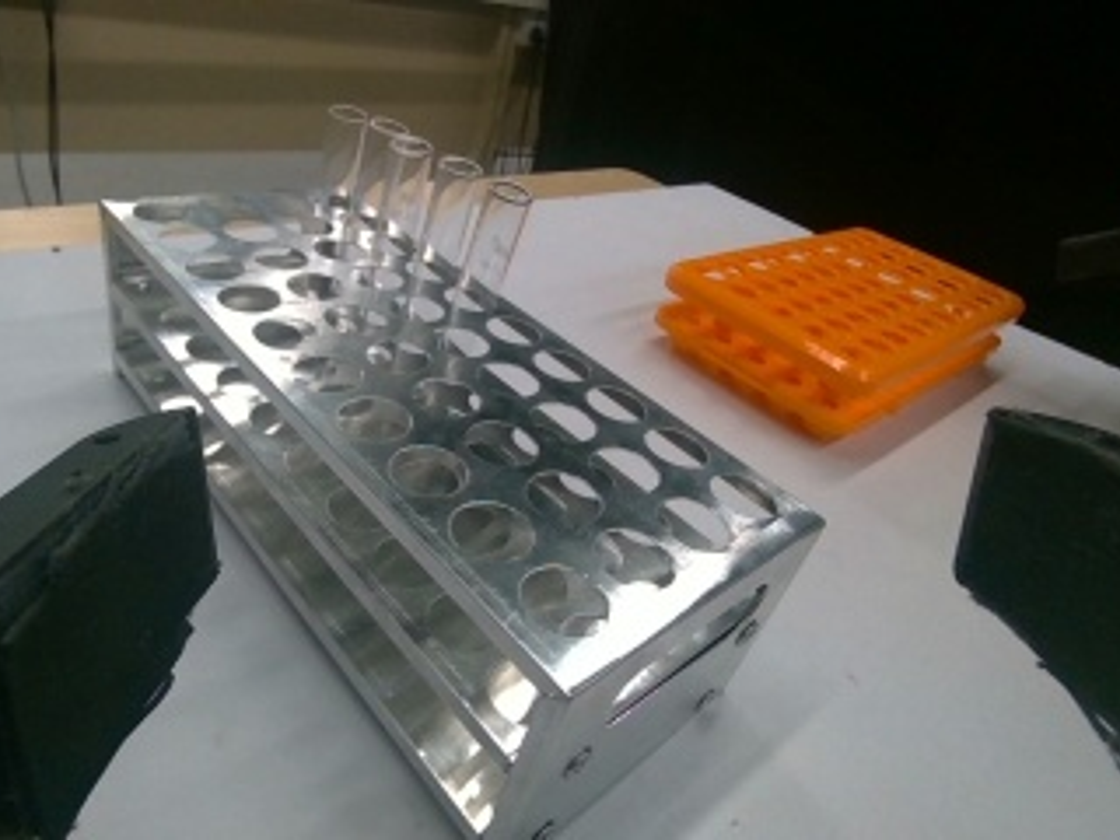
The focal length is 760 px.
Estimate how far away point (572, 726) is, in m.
0.151
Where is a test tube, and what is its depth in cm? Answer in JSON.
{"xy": [348, 117], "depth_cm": 29.3}
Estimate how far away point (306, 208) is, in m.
0.300
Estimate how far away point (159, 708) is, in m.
0.197
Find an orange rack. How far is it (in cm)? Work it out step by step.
Position in the image: (831, 323)
Edges: (684, 263), (944, 377)
Size in the image = √((944 − 684)² + (377 − 263)²) = 284 px
Physical size ≈ 15.9 cm
Distance from the camera = focal length × physical size / size in the image = 760 × 15.9 / 284 = 42.5 cm
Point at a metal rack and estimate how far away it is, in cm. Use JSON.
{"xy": [533, 554], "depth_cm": 16.6}
